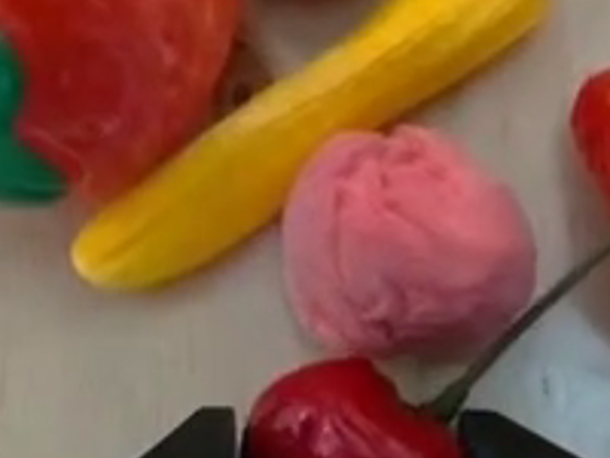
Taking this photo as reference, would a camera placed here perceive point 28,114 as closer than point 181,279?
Yes

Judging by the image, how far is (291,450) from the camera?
3.77 inches

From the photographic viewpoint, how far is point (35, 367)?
0.388 ft

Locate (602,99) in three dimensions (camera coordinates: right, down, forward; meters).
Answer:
(0.032, -0.014, 0.108)

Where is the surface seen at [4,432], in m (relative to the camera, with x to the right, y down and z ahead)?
(-0.036, 0.024, 0.116)

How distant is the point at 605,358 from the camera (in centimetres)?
11.3

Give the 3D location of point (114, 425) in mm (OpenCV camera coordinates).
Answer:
(-23, 23, 115)

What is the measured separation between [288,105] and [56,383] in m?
0.043

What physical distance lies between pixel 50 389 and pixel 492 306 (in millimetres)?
53

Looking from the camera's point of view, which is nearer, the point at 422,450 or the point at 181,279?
the point at 422,450

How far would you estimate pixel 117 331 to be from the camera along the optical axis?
0.389 feet

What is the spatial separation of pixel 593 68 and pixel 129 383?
6.8 centimetres

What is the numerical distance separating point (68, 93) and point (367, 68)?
36 mm

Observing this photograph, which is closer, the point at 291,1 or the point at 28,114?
the point at 28,114

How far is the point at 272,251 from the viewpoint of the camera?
0.118m

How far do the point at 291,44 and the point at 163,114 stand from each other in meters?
0.026

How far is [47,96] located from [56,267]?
0.108 feet

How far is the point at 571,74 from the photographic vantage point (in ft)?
0.404

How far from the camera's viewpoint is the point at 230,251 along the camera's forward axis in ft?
0.390

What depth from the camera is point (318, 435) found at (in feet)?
0.313

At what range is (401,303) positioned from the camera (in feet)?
0.329
